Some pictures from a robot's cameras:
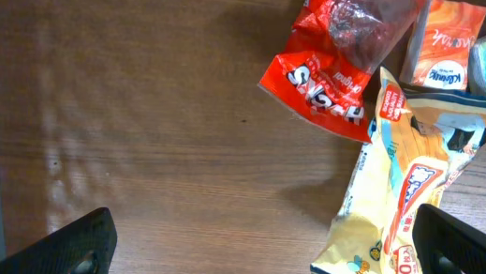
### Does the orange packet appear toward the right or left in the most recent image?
right

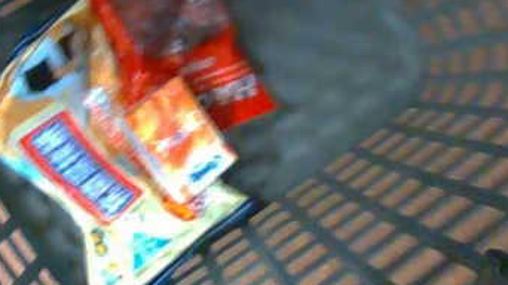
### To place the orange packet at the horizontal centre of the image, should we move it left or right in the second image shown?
right

